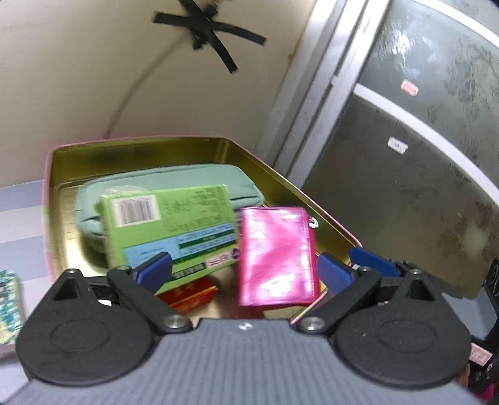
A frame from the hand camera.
In this photo, the way the green carton near (168, 227) must go, left or right, to reach the tin box near (299, 193) is right.
the green carton near (168, 227) is the destination; in depth from the camera, the tin box near (299, 193) goes closer
In this shot, the vertical image direction of the shiny pink wallet with respect to the tin box near (299, 193) is down.
direction to move the tin box near (299, 193) to reach the small red packet, left or right: left
To reach the small red packet, the shiny pink wallet would have to move horizontally in the image, toward the left.
